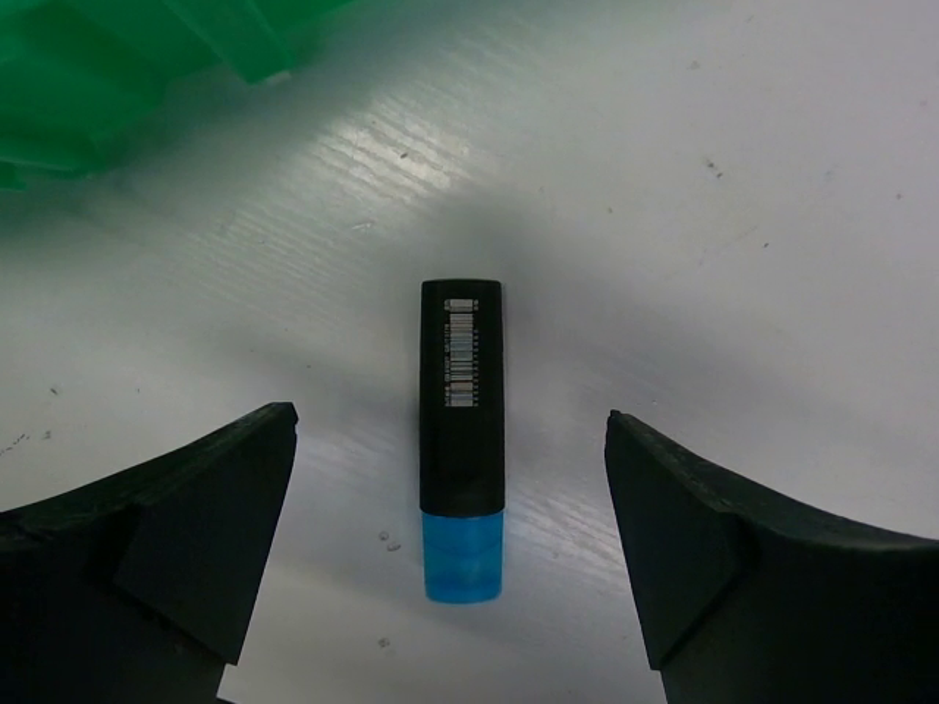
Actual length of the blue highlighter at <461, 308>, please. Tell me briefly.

Approximately 4.1 inches.

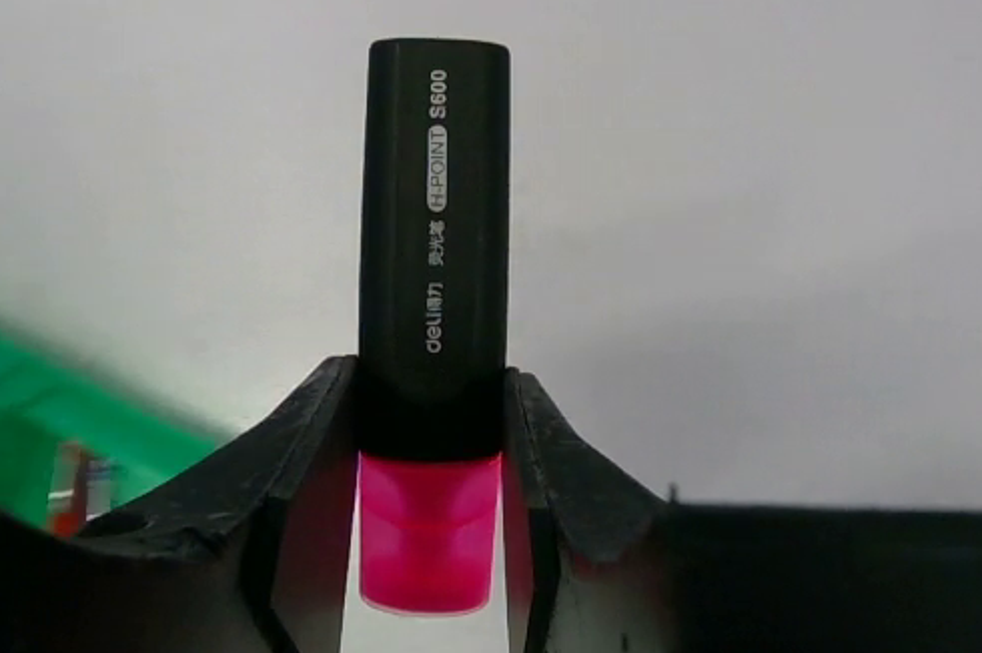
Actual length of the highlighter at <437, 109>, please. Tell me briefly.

Approximately 3.9 inches.

